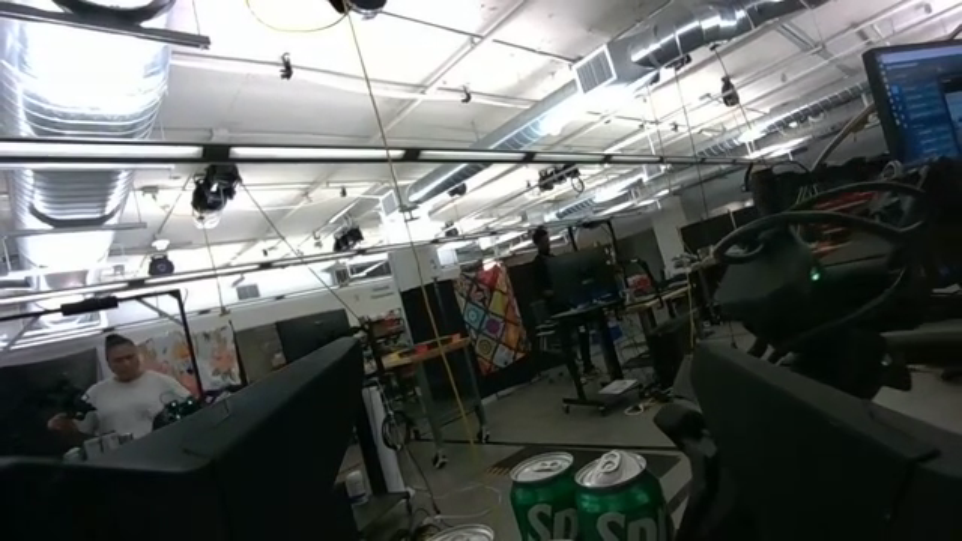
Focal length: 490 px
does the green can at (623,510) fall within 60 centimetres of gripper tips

yes

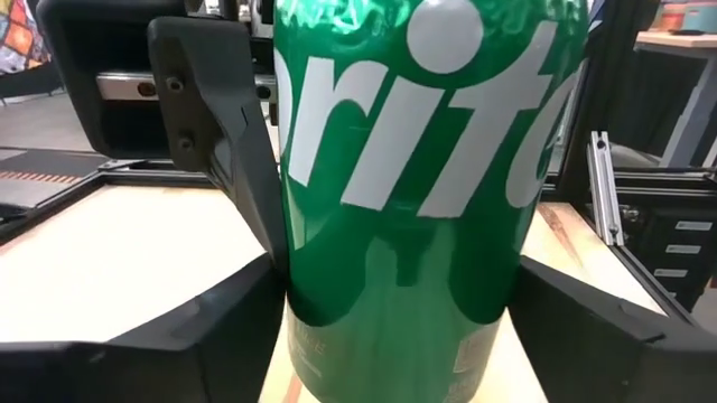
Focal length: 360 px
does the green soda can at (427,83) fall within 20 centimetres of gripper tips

yes

